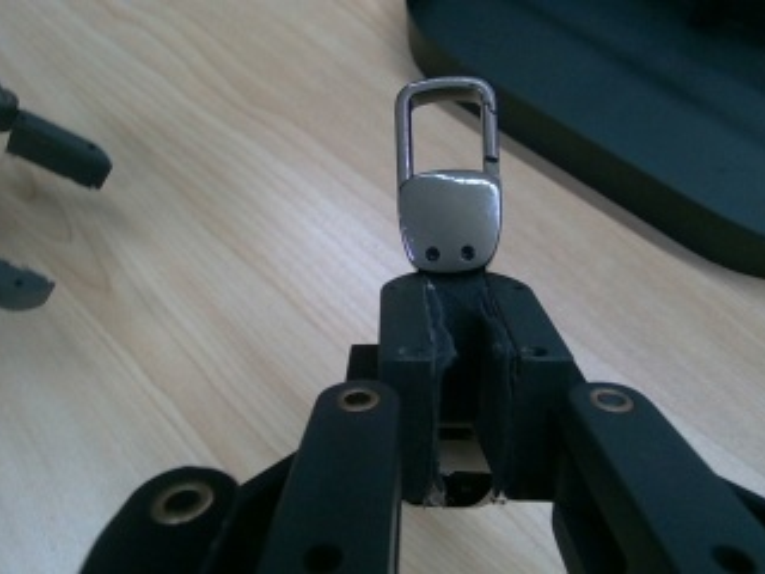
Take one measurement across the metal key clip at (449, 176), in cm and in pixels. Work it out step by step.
Real size ≈ 4.2 cm
Edges: (449, 77), (449, 271)
Apparent size = 271 - 77 = 194 px
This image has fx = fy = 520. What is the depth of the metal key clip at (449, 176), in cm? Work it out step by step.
Distance from the camera = focal length × real size / apparent size = 520 × 4.2 / 194 = 11.3 cm
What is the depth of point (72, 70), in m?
0.318
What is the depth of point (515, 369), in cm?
7.9
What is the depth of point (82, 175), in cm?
23.8
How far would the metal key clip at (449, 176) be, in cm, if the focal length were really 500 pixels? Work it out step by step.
Distance from the camera = focal length × real size / apparent size = 500 × 4.2 / 194 = 10.8 cm
